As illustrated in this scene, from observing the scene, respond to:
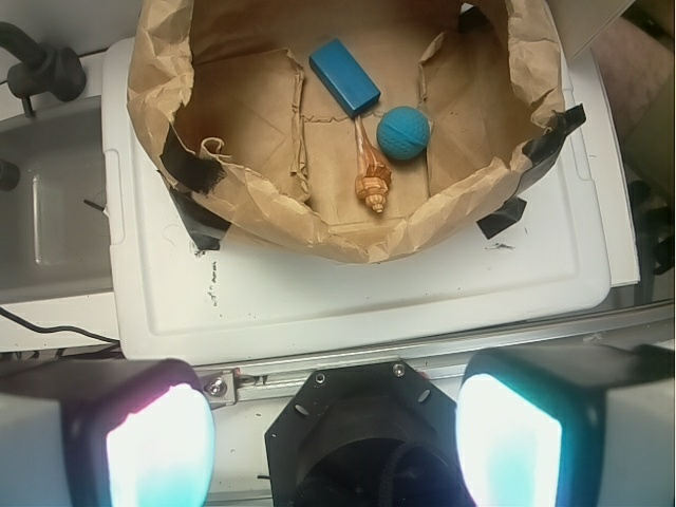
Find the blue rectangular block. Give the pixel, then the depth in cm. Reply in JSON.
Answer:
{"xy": [344, 76], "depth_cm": 28.1}

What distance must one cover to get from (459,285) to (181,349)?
23.3 cm

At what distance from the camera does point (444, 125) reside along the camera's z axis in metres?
0.288

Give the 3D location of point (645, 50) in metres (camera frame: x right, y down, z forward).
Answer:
(0.368, -0.236, 0.337)

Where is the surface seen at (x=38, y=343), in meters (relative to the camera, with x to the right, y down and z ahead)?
(-0.252, 0.076, 0.292)

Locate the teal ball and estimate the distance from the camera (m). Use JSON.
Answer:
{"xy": [404, 133], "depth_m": 0.255}

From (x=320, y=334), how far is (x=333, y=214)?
9.7 cm

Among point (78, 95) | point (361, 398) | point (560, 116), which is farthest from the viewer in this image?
point (78, 95)

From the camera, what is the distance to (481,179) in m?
0.165

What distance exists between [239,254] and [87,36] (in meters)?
0.250

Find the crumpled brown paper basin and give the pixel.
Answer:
(349, 235)

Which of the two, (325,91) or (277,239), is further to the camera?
(325,91)

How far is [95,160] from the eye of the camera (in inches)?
13.54

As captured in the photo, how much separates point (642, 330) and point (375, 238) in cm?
24.9

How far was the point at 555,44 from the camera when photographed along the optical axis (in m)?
0.186

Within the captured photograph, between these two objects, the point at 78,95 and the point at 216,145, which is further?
the point at 78,95

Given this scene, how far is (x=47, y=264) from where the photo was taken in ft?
1.121

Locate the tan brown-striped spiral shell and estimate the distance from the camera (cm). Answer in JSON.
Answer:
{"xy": [371, 180], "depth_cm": 26.3}

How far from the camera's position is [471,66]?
283 millimetres

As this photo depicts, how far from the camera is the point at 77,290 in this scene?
0.293m

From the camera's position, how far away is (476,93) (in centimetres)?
28.5
